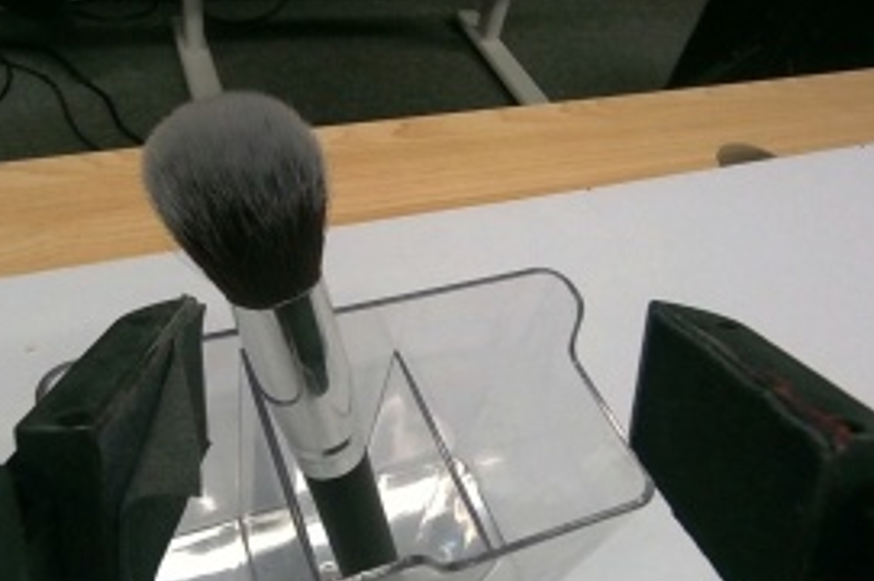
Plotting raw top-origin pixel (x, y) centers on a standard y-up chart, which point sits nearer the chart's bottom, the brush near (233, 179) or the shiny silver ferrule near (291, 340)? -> The brush.
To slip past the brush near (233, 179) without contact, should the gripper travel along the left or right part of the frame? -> Right.
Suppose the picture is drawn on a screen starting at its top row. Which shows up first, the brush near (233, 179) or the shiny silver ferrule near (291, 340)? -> The brush.
